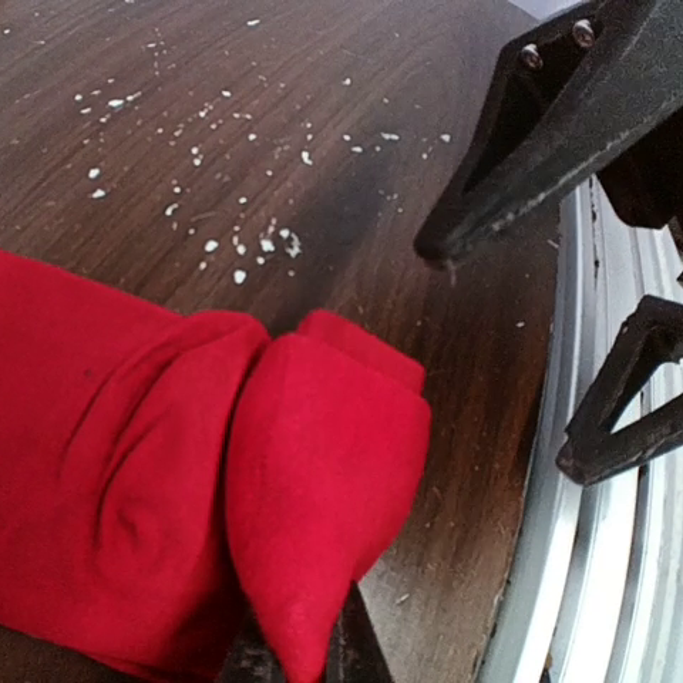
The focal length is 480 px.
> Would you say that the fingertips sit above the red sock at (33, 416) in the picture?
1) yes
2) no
2
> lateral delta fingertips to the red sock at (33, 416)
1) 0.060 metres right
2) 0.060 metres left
2
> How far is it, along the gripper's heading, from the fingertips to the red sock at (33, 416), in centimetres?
1.5 centimetres
